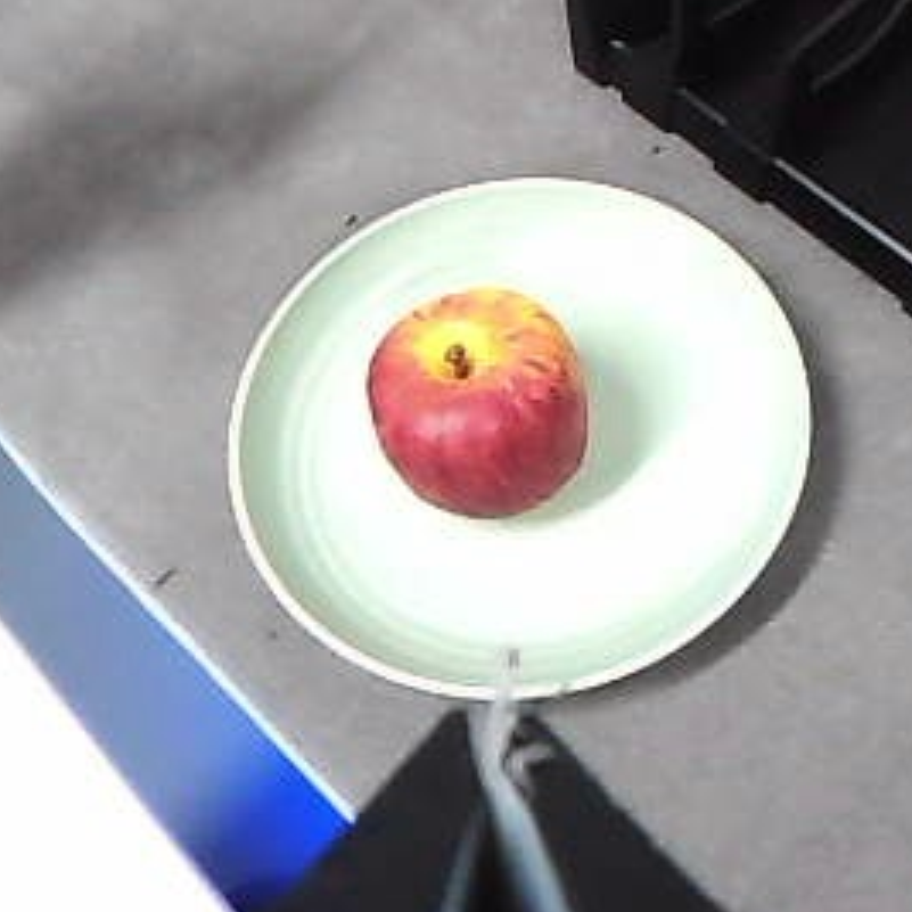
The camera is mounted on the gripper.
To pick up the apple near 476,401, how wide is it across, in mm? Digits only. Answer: 67
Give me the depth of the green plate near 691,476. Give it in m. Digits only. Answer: 0.527
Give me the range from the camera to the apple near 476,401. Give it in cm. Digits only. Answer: 47.7
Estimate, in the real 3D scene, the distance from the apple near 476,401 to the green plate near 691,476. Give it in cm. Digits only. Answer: 9.2
